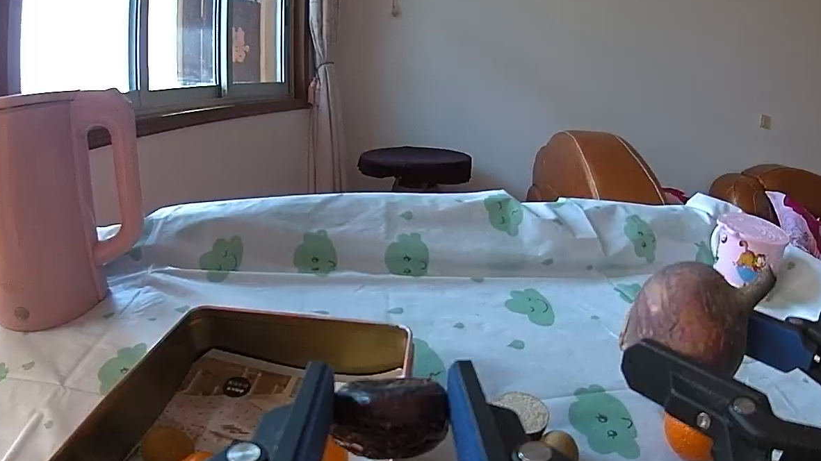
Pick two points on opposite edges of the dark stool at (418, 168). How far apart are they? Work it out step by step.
Real span ≈ 57.3 cm
Endpoints: (358, 166), (470, 171)
Span in the image = sqrt((470 - 358)^2 + (171 - 166)^2) = 112 px
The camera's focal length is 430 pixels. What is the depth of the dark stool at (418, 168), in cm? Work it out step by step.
Distance = focal length * real span / span in the image = 430 * 57.3 / 112 = 220.0 cm
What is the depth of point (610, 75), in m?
2.09
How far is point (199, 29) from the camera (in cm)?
148.0
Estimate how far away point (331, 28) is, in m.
2.10
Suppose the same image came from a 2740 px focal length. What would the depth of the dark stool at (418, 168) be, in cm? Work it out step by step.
Distance = focal length * real span / span in the image = 2740 * 57.3 / 112 = 1401.8 cm
